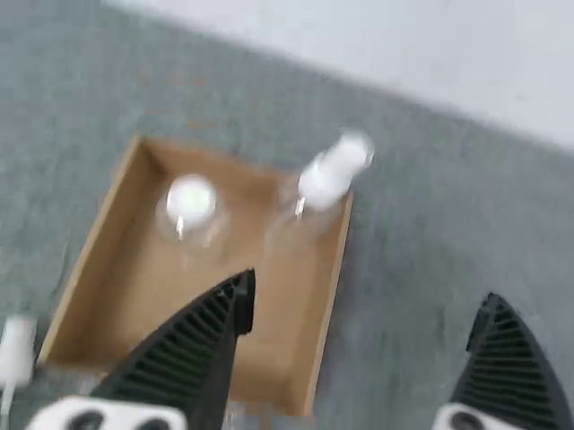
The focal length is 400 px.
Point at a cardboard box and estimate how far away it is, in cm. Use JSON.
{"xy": [132, 278], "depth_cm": 29.5}
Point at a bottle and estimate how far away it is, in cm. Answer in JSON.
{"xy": [350, 156], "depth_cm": 20.4}
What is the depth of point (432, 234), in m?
0.36
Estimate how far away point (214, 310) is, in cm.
10.9
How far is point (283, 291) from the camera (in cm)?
31.4
